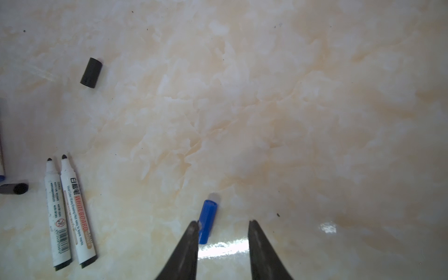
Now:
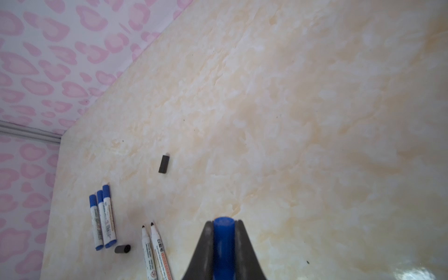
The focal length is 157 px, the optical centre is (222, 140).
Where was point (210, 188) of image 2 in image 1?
[161, 115]
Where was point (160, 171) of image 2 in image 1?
[84, 82]
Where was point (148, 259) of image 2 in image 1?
[54, 203]
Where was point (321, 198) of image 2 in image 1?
[311, 140]
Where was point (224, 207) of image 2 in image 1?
[178, 143]
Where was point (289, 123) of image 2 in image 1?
[290, 38]
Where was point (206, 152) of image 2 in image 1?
[163, 64]
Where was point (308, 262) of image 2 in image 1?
[278, 214]
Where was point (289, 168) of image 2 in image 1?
[278, 99]
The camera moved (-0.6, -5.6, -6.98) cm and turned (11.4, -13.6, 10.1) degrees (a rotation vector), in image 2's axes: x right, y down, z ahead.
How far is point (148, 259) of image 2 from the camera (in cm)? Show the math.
Match in image 1: (54, 203)
Lens distortion: small, but non-square pixels can throw off triangulation
Estimated depth: about 27.8 cm
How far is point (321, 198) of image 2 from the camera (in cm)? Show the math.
Match in image 1: (311, 140)
Lens distortion: small
Without the rotation = (311, 140) rotated by (-11.4, 13.6, -10.1) degrees = (372, 152)
Shift in x = 372 - 321 = 51 px
Pixels from centre = 372 - 222 = 150 px
Depth = (focal length * move right - pixels from centre * move ahead) / shift = (157 * (-0.6) - 150 * (-6.98)) / 51 = (-94.2 - (-1047)) / 51 = 952.8 / 51 = 18.7 cm
